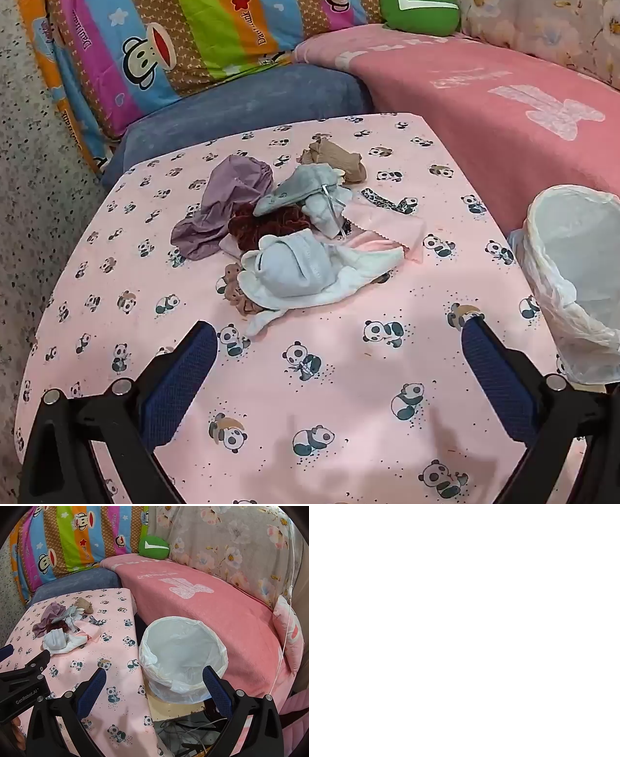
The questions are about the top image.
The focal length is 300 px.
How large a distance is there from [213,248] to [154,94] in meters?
0.812

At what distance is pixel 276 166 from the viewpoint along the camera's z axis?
453 mm

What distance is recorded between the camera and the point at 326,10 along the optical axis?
0.876 metres

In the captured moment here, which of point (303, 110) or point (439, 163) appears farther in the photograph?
point (303, 110)

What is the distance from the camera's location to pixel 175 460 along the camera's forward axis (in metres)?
0.196

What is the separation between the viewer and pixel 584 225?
306mm

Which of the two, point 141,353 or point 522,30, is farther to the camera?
point 522,30

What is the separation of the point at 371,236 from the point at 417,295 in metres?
0.074

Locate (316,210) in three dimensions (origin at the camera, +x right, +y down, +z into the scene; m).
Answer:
(0.006, -0.044, 0.313)

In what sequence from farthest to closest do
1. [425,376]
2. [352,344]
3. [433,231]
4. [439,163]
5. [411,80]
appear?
[411,80] → [439,163] → [433,231] → [352,344] → [425,376]

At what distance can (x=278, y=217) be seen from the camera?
31.7 centimetres

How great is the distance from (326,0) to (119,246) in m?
1.090

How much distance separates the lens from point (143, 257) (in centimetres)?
37.2

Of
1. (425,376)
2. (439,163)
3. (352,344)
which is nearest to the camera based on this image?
(425,376)

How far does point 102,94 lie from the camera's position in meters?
0.697

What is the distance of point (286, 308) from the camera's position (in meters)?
0.266

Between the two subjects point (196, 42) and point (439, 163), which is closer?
point (439, 163)

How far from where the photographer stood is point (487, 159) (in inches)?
18.35

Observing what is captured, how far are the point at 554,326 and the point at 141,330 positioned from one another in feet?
1.418

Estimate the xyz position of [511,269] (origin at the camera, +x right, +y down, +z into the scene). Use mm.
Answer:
(204, 20, 256)

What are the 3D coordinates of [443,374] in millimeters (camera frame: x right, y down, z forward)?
(105, 101, 211)

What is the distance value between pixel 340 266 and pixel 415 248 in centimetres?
8.5

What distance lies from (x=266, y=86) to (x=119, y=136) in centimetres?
55.3
